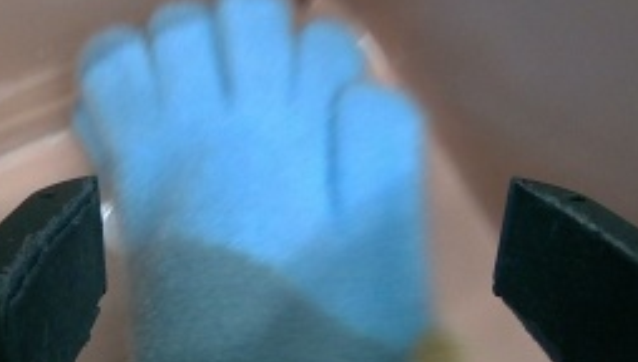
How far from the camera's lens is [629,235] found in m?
0.081

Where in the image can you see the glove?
(275, 240)

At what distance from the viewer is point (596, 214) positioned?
3.38 inches

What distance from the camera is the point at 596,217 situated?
3.35 inches

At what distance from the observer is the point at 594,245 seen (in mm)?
82

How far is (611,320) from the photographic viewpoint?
0.259ft
